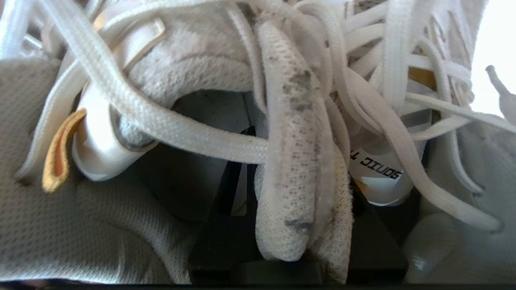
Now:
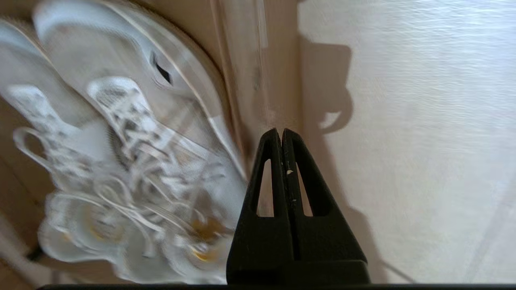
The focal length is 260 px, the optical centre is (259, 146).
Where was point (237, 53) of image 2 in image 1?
out of view
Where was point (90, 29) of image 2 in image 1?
out of view
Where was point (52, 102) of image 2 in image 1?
out of view
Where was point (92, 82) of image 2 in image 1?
out of view
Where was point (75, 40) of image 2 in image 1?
out of view
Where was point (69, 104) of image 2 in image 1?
out of view
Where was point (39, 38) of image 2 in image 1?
out of view
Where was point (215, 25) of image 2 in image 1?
out of view
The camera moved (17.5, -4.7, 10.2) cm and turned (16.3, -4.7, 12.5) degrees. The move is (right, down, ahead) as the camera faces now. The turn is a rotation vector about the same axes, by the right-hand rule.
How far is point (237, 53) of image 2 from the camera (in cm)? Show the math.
In image 1: out of view, so can't triangulate
Depth by eye ≈ 17.1 cm
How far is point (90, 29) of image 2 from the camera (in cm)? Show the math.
In image 1: out of view, so can't triangulate
Depth by eye ≈ 17.6 cm
